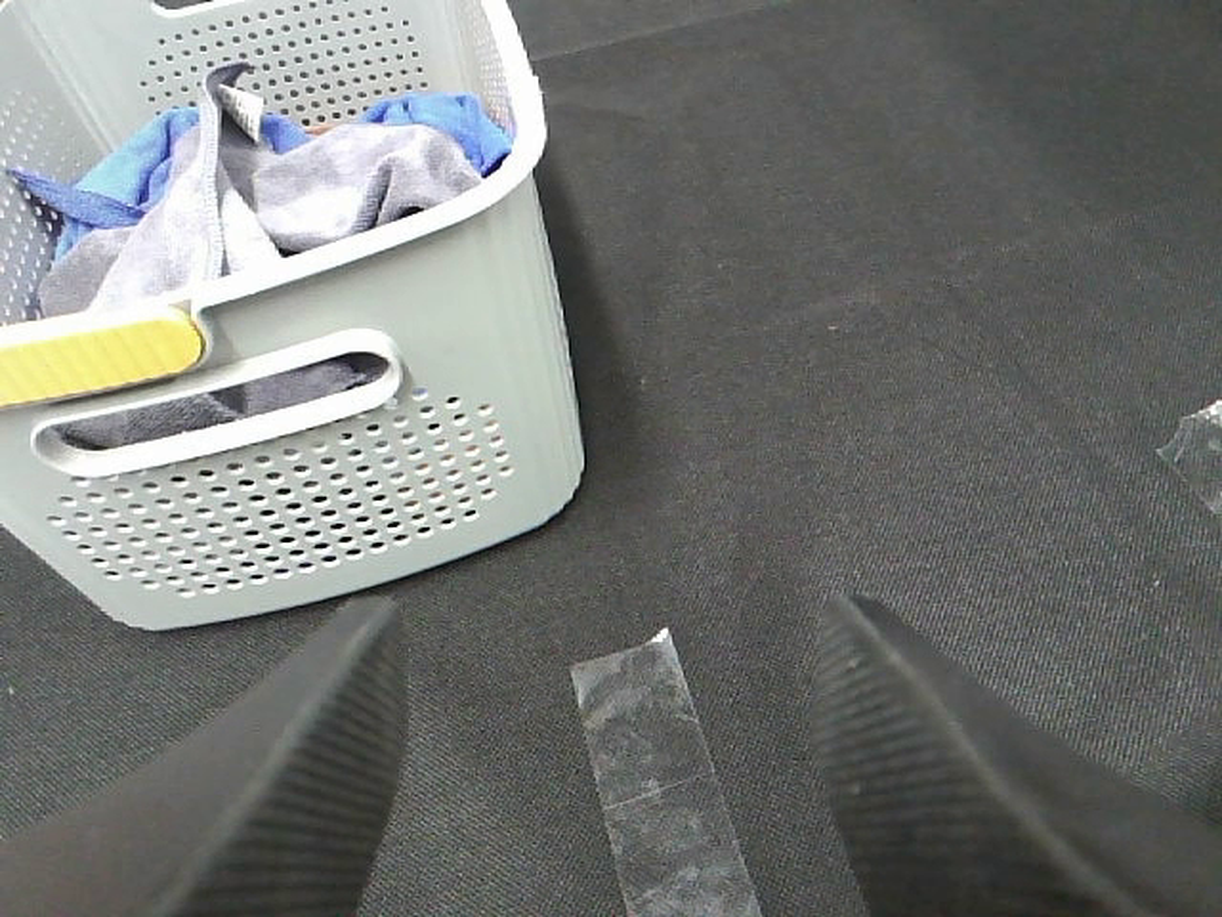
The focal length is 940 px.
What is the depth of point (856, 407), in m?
0.467
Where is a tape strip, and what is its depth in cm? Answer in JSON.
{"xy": [650, 767], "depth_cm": 36.5}
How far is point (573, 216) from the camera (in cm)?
59.7
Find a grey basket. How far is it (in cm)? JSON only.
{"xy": [382, 478], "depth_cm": 37.2}
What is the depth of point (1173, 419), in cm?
43.7
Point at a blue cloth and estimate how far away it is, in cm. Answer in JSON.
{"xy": [459, 117], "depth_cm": 53.3}
